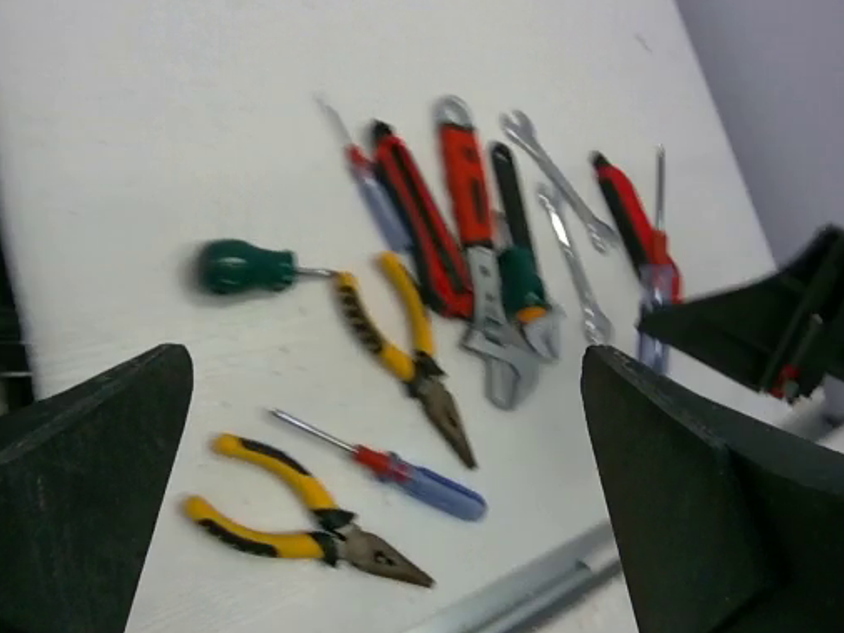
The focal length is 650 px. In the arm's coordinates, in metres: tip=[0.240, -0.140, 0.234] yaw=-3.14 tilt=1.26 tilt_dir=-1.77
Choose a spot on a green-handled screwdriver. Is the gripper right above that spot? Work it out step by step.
Green-handled screwdriver: pixel (232, 268)
Spot straight below the gripper: (161, 441)
Gap right in the image ≈ 0.022 m
Gap up in the image ≈ 0.094 m
Image right, in the arm's axes = (cos(yaw), sin(yaw)) = (cos(-3.14), sin(-3.14)) = (-1.000, -0.002)
Image up, in the arm's axes = (-sin(yaw), cos(yaw)) = (0.002, -1.000)
Move = gap right × image right + gap up × image up = 0.022 × (-1.000, -0.002) + 0.094 × (0.002, -1.000) = (-0.022, -0.094) m
Target = tip + move = (0.240, -0.140) + (-0.022, -0.094) = (0.218, -0.234) m
Distance to move = √((-0.022)² + (-0.094)²) = 0.097 m
Lined up (within 0.02 m)? 0.097 ≥ 0.02, so no
